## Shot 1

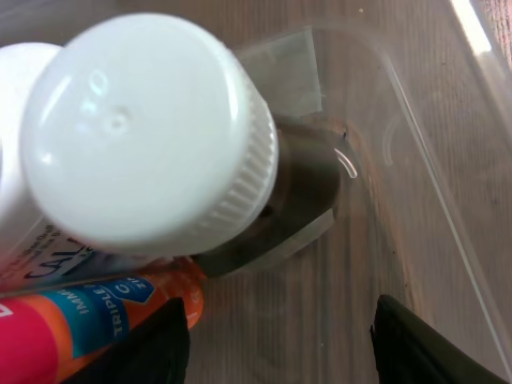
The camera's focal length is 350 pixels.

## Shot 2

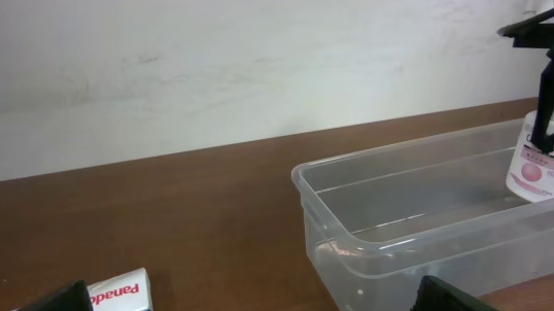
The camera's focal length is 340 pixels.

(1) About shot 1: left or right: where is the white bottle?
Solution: Left
